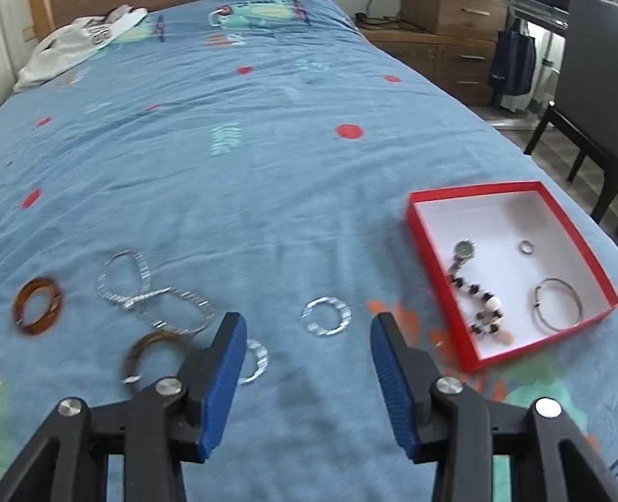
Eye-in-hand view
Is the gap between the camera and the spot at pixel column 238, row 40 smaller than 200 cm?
yes
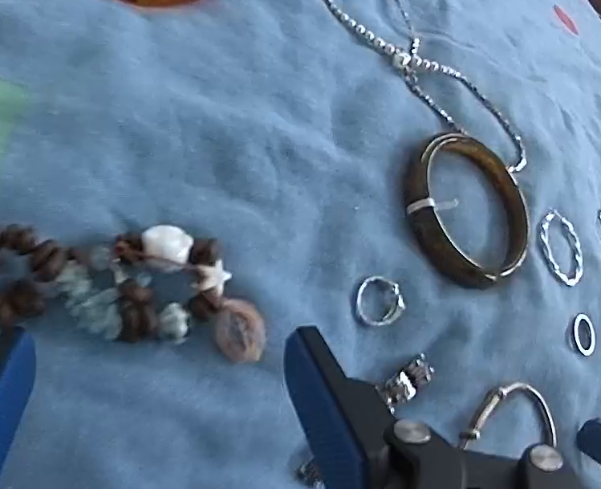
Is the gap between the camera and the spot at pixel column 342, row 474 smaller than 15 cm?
yes
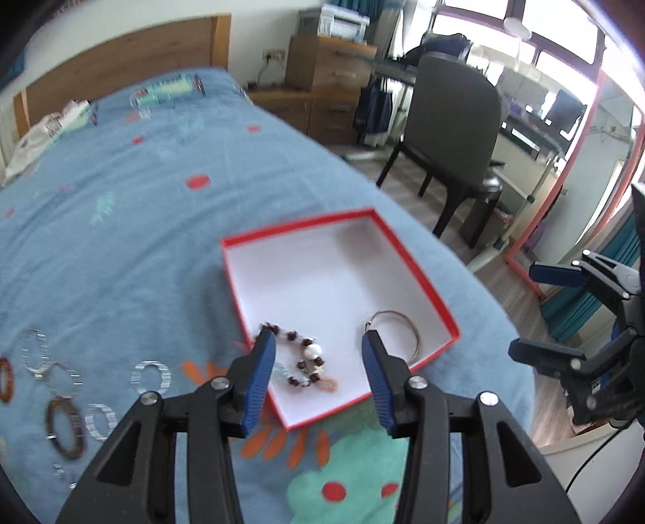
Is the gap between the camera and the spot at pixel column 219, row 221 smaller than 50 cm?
yes
